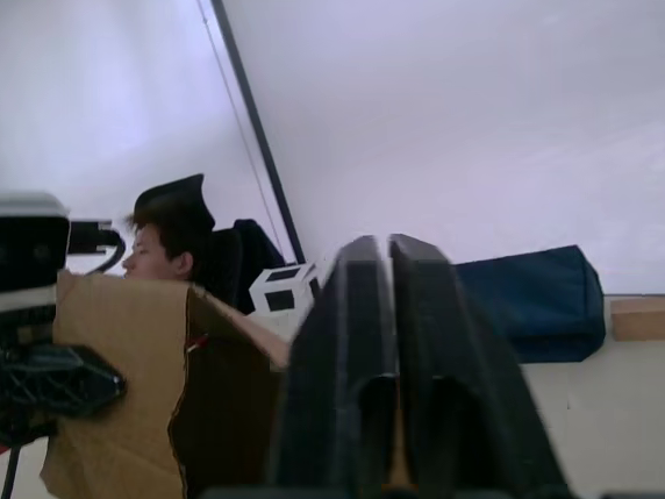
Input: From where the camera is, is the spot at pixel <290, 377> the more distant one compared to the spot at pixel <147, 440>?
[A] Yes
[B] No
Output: B
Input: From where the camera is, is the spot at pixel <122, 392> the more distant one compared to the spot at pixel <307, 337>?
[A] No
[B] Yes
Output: B
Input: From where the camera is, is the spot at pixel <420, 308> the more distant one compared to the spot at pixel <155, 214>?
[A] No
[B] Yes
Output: A
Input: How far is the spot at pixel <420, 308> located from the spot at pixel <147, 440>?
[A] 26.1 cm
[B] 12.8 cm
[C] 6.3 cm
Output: B
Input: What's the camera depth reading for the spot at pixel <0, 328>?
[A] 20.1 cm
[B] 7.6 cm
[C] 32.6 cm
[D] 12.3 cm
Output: A
